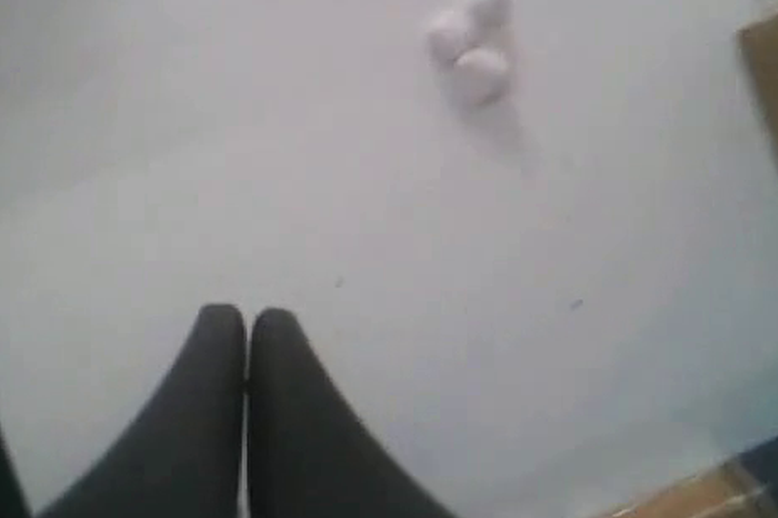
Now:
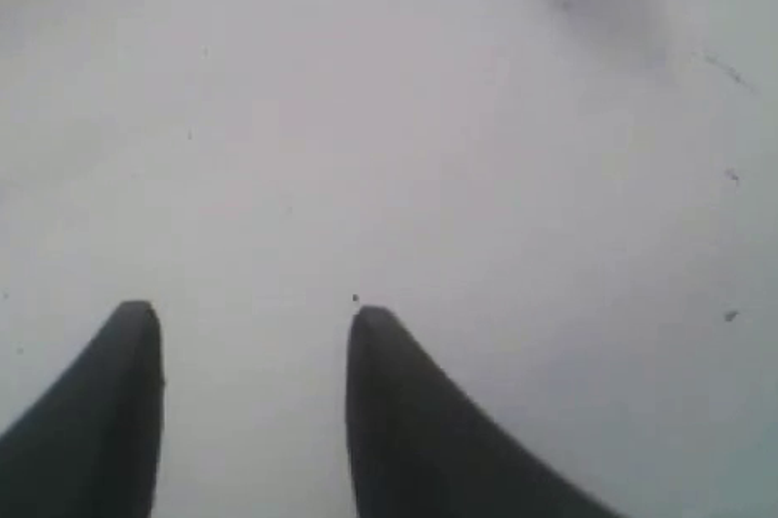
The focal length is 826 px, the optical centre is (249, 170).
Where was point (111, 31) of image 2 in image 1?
[188, 119]
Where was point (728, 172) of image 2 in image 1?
[564, 222]
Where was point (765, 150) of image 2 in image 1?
[585, 210]
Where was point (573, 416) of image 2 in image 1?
[481, 381]
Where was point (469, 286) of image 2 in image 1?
[412, 291]
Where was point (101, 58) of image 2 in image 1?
[180, 136]
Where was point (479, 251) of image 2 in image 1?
[418, 268]
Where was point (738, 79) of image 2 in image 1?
[566, 167]
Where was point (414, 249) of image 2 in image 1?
[377, 266]
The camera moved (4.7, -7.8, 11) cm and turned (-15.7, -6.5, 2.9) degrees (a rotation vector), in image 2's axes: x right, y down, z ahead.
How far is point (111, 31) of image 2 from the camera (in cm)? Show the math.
Same point in image 1: (188, 119)
Lens distortion: small
With the camera's turn undone = (188, 119) rotated by (15.7, 6.5, -2.9) degrees = (273, -117)
Parallax in x = 273 - 111 = 162 px
Pixels from centre = 273 - 249 = 24 px
Depth = (focal length * move right - pixels from centre * move ahead) / parallax = (826 * 4.7 - 24 * 11) / 162 = (3882.2 - 264) / 162 = 3618.2 / 162 = 22.3 cm
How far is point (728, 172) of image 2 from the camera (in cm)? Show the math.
Same point in image 1: (564, 222)
Lens distortion: small
With the camera's turn undone = (564, 222) rotated by (15.7, 6.5, -2.9) degrees = (683, -31)
Parallax in y = -31 - 172 = -203 px
Pixels from centre = -31 - 170 = -201 px
Depth = (focal length * move down - pixels from centre * move ahead) / parallax = (826 * (-7.8) - (-201) * 11) / (-203) = (-6442.8 - (-2211)) / (-203) = -4231.8 / (-203) = 20.8 cm
